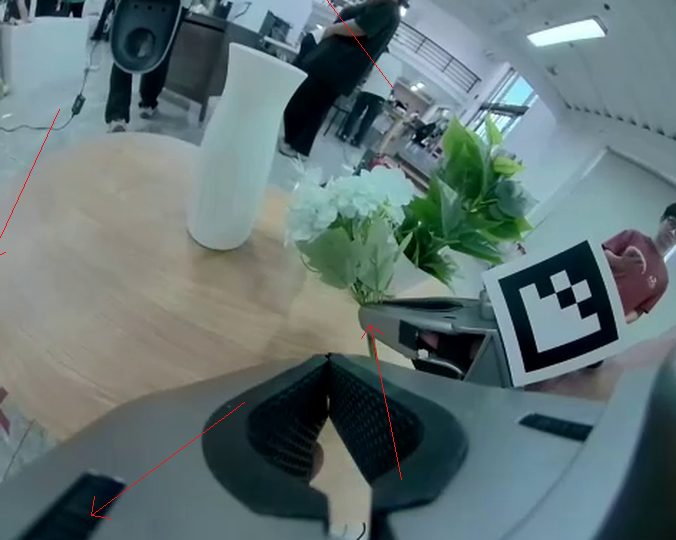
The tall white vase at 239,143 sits 17.9 cm from the camera.
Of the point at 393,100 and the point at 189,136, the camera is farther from the point at 393,100.
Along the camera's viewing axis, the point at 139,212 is 23.4 cm out.
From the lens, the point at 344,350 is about 29.7 cm away.
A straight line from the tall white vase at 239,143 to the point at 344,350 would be 28.4 cm long.
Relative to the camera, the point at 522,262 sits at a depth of 9.7 cm.
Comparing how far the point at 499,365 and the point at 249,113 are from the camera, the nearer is the point at 499,365.
